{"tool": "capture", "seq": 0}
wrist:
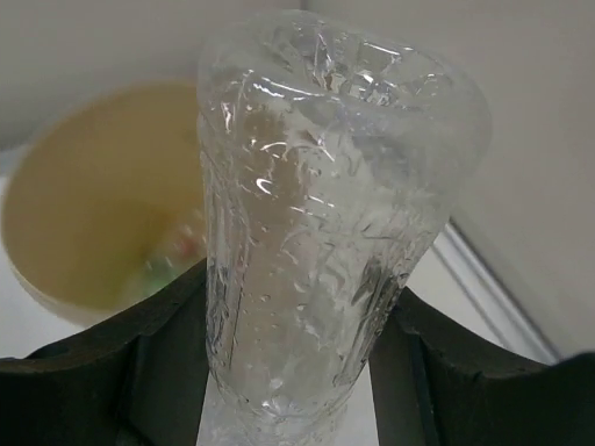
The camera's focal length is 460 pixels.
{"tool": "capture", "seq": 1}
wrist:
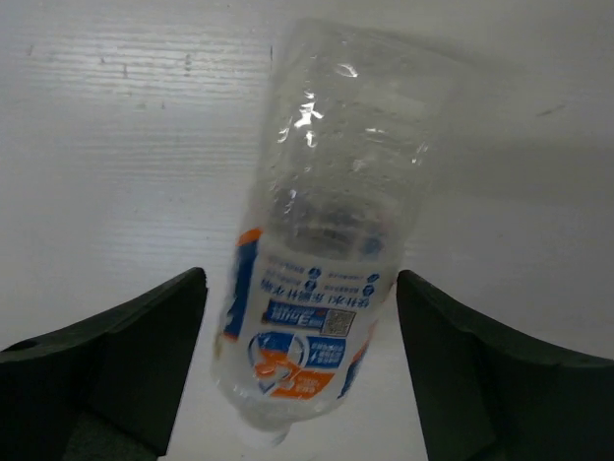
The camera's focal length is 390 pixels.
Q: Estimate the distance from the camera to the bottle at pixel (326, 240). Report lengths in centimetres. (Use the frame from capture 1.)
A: 13.1
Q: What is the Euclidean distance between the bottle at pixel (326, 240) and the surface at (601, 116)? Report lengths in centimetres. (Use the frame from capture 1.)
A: 13.4
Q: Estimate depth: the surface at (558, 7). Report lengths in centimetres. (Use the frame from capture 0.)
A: 36.4
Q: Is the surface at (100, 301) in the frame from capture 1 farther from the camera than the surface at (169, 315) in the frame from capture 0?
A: yes
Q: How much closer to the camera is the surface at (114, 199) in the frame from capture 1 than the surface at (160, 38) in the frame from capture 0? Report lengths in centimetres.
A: 51.1
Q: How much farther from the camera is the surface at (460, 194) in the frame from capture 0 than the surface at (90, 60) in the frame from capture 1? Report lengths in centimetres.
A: 40.6
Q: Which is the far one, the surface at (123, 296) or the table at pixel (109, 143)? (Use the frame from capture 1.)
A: surface at (123, 296)
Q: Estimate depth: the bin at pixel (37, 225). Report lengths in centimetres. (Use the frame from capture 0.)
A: 39.1
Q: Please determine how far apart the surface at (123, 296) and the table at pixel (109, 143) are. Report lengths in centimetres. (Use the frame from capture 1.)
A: 9.2
